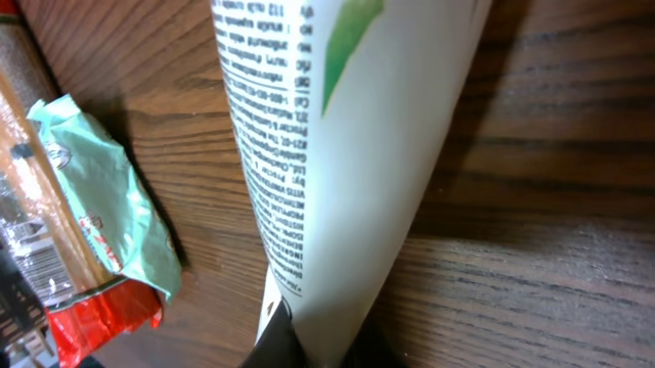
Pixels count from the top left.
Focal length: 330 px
Q: is the point at (313, 275) further away than 10 centimetres from cam
A: No.
Q: is the point at (116, 209) further away than 10 centimetres from cam
A: Yes.
Q: is the point at (456, 128) further away than 6 centimetres from cam
A: Yes.
Q: is the point at (274, 223) further away than 10 centimetres from cam
A: No.
Q: is the point at (575, 90) further away than 10 centimetres from cam
A: No.
Q: is the point at (570, 208) further away than 18 centimetres from cam
A: No.
